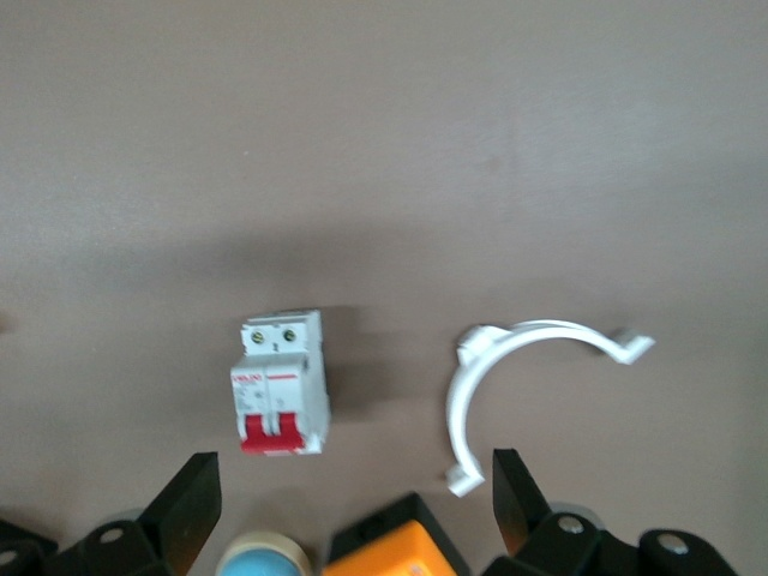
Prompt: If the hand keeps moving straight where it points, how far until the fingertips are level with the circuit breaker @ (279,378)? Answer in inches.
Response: About 2.9 in.

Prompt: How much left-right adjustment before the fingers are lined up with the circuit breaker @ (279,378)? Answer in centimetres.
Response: 4.3 cm to the left.

